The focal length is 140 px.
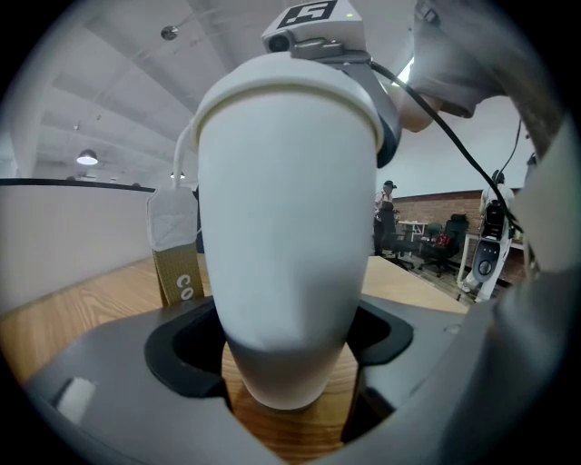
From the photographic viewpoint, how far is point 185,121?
296.3cm

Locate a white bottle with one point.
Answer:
(286, 226)
